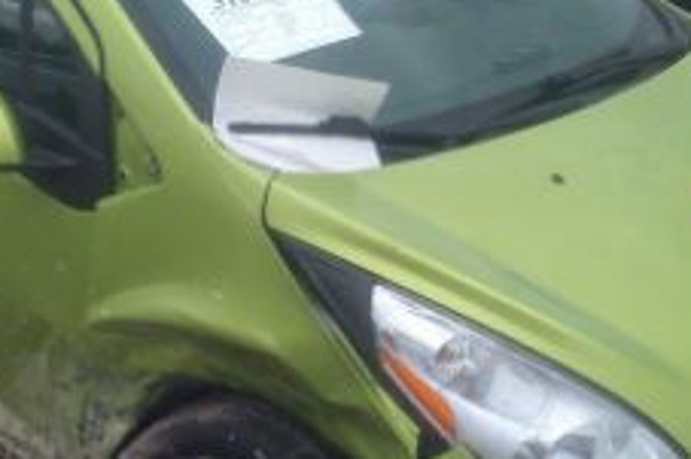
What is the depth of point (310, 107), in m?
2.658
